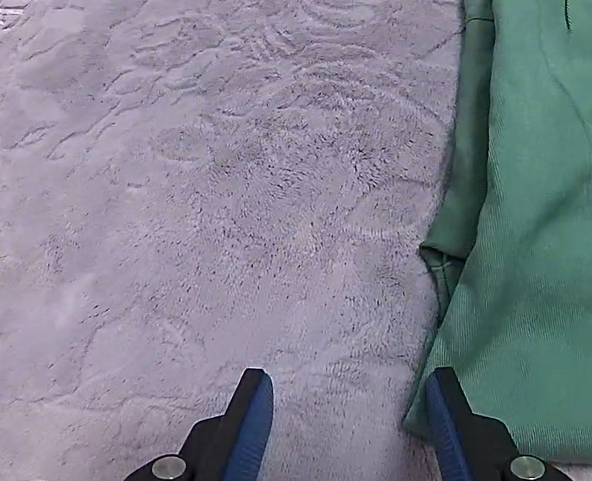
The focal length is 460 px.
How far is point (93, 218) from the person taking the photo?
15.7cm

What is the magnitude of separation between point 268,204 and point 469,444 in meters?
0.10

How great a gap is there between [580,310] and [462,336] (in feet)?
0.12

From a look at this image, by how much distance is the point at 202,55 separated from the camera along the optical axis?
173mm

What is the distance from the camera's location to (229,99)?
164 mm

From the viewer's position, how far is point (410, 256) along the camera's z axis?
14.1 cm

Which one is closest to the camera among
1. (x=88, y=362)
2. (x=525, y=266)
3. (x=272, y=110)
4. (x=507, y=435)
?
(x=507, y=435)

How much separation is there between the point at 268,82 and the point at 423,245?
0.08m

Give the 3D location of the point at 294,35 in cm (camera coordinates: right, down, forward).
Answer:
(-0.2, -8.2, 17.0)

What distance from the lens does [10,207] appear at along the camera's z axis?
6.45 inches

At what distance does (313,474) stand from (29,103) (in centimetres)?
19.2

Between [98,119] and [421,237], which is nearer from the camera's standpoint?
[421,237]

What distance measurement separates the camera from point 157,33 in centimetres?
18.0

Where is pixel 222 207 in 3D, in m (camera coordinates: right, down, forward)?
(-0.025, -0.011, 0.152)

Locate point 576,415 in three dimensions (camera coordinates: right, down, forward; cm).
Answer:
(7.9, 5.0, 10.6)

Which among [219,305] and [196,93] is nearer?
[219,305]

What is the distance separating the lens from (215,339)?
14.0 cm

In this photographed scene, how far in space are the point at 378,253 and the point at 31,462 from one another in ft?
0.47

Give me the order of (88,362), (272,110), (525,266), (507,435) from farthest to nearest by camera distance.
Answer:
(272,110) → (88,362) → (525,266) → (507,435)

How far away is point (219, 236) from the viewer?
0.491 feet

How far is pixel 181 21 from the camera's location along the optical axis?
0.589 feet

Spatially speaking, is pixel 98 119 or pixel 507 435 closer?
pixel 507 435

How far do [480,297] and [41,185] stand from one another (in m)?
0.17
